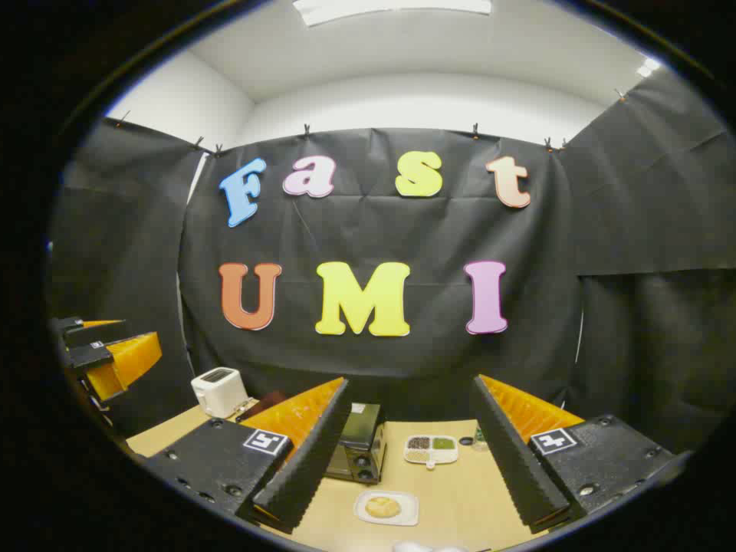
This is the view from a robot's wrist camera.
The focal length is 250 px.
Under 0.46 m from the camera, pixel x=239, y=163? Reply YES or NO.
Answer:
NO
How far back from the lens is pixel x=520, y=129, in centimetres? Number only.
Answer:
93.0
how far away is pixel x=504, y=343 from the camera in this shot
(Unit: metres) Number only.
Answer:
0.801
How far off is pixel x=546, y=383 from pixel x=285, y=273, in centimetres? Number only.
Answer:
120.1
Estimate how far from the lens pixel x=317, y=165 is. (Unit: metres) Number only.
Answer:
1.002
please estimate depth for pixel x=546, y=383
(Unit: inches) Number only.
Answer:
29.0
